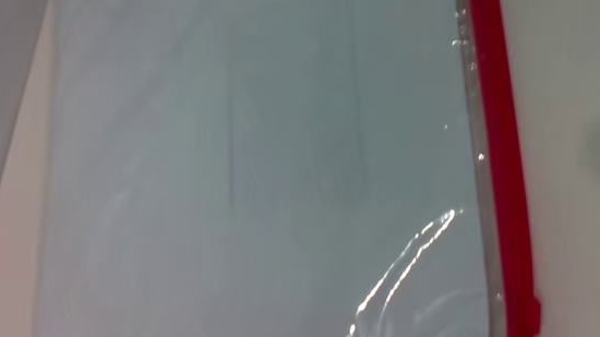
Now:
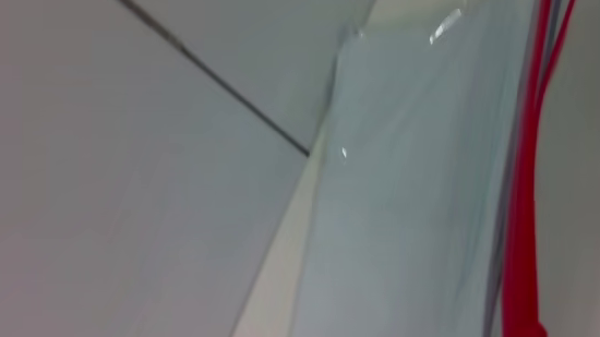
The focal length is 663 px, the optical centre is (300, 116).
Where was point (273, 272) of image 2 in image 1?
[35, 110]
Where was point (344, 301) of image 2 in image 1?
[109, 125]
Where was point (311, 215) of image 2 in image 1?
[65, 43]
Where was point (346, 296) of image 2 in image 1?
[110, 119]
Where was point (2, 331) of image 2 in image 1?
out of view
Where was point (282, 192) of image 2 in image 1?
[28, 23]
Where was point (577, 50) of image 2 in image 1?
out of view
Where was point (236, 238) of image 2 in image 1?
out of view
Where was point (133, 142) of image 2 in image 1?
out of view
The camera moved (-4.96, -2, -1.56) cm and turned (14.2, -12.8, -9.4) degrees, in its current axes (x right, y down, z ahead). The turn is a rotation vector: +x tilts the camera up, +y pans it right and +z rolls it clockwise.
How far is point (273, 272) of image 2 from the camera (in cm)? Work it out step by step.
In image 1: (35, 110)
Lens distortion: small
Corrected for the turn = (35, 110) rotated by (-14.2, 12.8, 9.4) degrees = (183, 242)
Shift in x = 183 - 273 = -90 px
Pixels from centre = 183 - 300 = -117 px
Depth = (focal length × move right - pixels from centre × move ahead) / shift = (663 × (-4.96) - (-117) × (-1.56)) / (-90) = (-3288.48 - 182.52) / (-90) = -3471 / (-90) = 38.6 cm
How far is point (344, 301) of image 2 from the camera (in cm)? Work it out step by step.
In image 1: (109, 125)
Lens distortion: small
Corrected for the turn = (109, 125) rotated by (-14.2, 12.8, 9.4) degrees = (247, 270)
Shift in x = 247 - 344 = -97 px
Pixels from centre = 247 - 300 = -53 px
Depth = (focal length × move right - pixels from centre × move ahead) / shift = (663 × (-4.96) - (-53) × (-1.56)) / (-97) = (-3288.48 - 82.68) / (-97) = -3371.16 / (-97) = 34.8 cm
